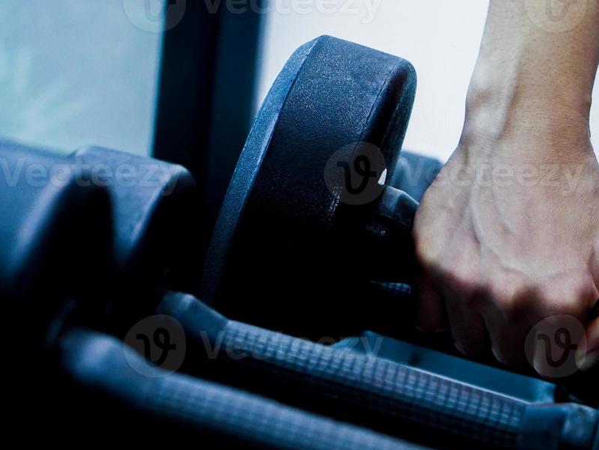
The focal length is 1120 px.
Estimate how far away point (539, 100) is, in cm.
48.3
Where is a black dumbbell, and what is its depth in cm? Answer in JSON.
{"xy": [367, 223], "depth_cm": 45.7}
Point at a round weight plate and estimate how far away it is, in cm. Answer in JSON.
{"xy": [308, 177], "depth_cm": 43.6}
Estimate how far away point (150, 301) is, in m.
0.374
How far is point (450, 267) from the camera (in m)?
0.449
